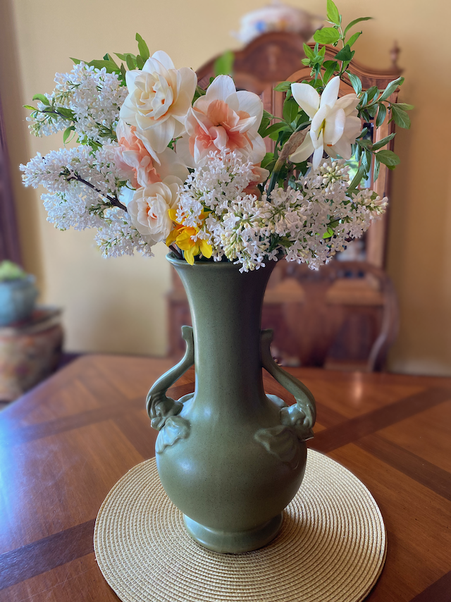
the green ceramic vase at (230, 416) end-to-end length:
36.0 centimeters
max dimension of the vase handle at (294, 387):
15.1 centimeters
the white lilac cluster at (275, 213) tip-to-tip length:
21.1 centimeters
